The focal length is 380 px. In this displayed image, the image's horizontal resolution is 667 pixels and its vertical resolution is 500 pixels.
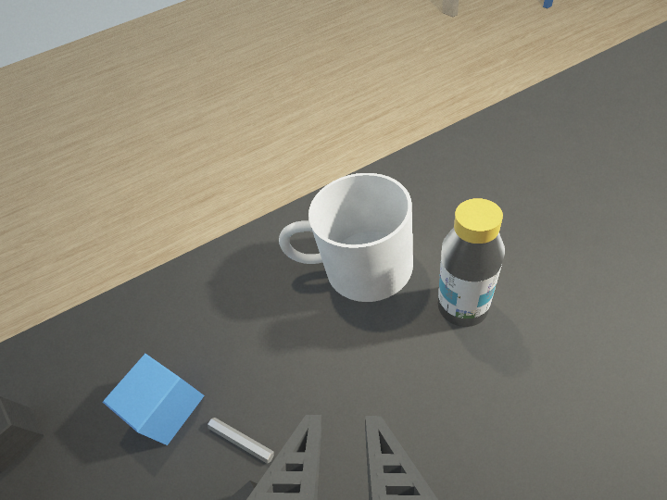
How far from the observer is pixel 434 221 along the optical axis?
41.3cm

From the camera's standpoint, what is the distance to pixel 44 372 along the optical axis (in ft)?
1.25

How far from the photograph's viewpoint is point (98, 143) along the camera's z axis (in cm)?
224.6

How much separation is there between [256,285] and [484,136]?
0.34 metres

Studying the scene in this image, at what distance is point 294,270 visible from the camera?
1.328 feet

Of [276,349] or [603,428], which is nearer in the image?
[603,428]

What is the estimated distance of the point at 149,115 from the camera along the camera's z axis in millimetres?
2353

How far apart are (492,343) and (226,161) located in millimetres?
1792

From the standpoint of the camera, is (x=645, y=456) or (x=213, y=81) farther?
(x=213, y=81)

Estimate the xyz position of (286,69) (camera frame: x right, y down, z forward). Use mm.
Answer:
(-298, -1148, 2411)

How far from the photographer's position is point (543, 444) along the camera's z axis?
0.27 m

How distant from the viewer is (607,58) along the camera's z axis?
546mm

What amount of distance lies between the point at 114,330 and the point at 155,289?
0.186 ft

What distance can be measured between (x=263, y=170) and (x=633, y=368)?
1674mm

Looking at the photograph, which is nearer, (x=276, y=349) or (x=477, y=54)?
(x=276, y=349)

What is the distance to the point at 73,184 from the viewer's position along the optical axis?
2.01 metres

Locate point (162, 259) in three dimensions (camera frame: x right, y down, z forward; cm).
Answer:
(-69.7, 4.0, 154.3)
